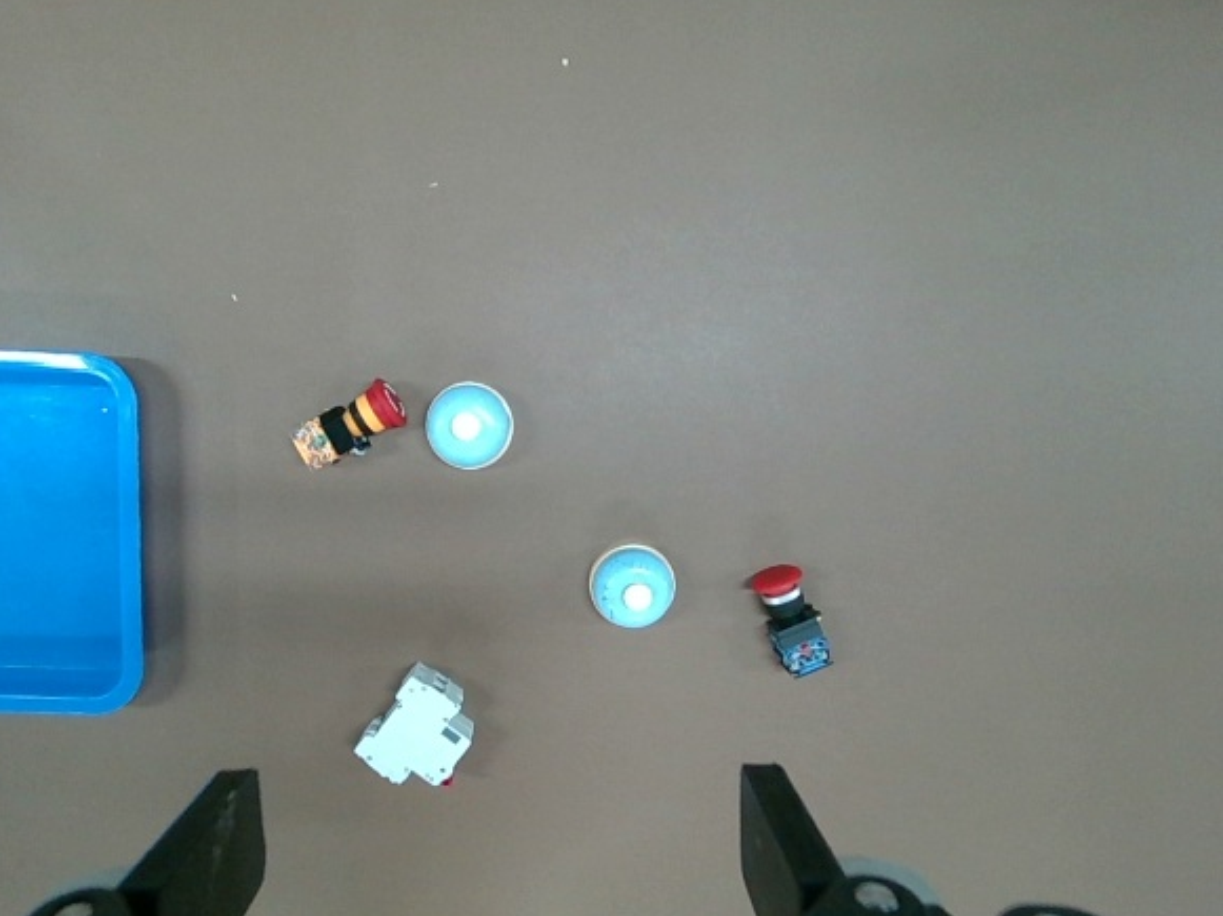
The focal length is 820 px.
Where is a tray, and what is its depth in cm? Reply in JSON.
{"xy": [9, 525], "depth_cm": 60.5}
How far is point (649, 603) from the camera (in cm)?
59.0
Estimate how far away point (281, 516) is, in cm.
61.4
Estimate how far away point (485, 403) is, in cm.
57.2
